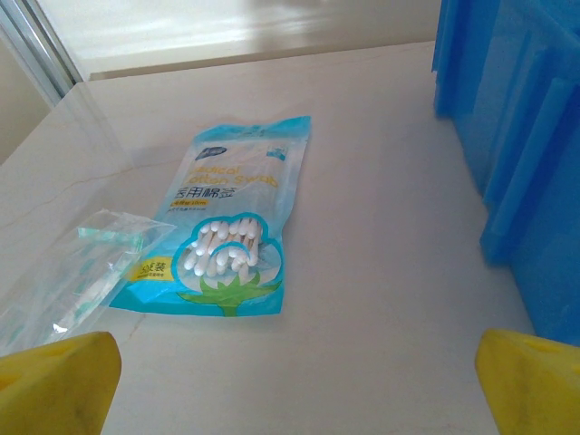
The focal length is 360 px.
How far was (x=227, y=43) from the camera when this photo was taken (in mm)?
406

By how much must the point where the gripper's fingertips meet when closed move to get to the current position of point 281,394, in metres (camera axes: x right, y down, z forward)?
(-0.005, 0.041, 0.059)

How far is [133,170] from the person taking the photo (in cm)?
27.8

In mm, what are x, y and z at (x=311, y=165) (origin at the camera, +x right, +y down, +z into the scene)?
(15, -37, 253)

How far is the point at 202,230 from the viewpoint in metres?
0.201

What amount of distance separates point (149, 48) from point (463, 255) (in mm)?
403

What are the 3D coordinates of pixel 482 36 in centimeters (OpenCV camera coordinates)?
(10.0, -9.4, 18.4)

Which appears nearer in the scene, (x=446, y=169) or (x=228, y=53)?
(x=446, y=169)

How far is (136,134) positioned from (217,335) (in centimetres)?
21.7

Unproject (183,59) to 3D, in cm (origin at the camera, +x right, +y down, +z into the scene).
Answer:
(-12.7, -18.7, 41.9)

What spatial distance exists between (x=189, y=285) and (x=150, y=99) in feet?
0.821

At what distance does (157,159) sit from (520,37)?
0.245m

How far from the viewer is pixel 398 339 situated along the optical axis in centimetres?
16.2

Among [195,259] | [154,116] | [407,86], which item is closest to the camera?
[195,259]

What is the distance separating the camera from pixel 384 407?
0.471ft

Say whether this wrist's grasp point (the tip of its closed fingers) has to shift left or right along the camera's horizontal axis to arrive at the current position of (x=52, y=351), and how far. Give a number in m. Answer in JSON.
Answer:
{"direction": "left", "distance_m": 0.056}

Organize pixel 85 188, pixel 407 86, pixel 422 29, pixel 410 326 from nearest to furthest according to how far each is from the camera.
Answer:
pixel 410 326
pixel 85 188
pixel 407 86
pixel 422 29

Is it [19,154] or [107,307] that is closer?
[107,307]

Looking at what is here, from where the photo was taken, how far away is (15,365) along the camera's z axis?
73 millimetres

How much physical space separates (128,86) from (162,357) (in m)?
0.321

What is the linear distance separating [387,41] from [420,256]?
1.008ft

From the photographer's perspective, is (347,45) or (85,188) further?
(347,45)

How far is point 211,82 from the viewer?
14.33 inches

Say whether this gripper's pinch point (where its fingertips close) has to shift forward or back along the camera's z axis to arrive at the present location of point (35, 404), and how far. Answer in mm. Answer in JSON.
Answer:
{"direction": "back", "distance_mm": 27}

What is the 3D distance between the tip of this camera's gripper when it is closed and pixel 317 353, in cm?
7.5

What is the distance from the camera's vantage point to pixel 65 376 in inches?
2.94

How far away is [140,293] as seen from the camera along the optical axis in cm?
18.3
